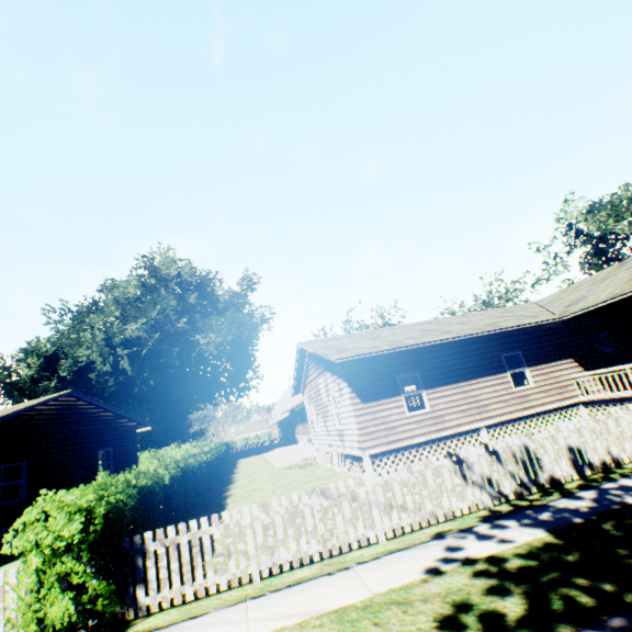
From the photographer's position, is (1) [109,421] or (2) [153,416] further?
(2) [153,416]

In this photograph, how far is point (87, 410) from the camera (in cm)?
1922

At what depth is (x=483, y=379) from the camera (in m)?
14.9

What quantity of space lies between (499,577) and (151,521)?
744 cm

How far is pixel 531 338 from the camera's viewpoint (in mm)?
15965

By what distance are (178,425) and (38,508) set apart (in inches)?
1599

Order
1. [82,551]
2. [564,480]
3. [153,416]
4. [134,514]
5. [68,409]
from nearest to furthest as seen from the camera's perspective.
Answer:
[82,551] < [134,514] < [564,480] < [68,409] < [153,416]

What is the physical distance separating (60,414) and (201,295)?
1145 inches

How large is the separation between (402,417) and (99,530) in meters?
10.4

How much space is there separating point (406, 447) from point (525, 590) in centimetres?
941

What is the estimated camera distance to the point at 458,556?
5.44 m

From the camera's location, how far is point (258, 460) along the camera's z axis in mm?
34429

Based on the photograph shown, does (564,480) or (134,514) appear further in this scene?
(564,480)

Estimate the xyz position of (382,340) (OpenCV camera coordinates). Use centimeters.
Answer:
(287, 114, 1536)

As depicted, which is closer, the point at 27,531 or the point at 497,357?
the point at 27,531

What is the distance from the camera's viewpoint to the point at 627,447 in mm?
8574

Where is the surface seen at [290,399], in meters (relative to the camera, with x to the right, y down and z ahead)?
(-5.45, 17.75, 72.51)

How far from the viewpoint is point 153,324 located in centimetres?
4055

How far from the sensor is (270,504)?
1275 centimetres

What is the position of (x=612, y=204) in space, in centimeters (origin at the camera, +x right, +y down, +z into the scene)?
(5874, -2177, 7152)

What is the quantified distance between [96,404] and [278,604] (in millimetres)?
18487

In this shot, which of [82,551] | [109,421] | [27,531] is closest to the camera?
[27,531]

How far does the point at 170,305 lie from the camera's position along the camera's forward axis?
42076 millimetres
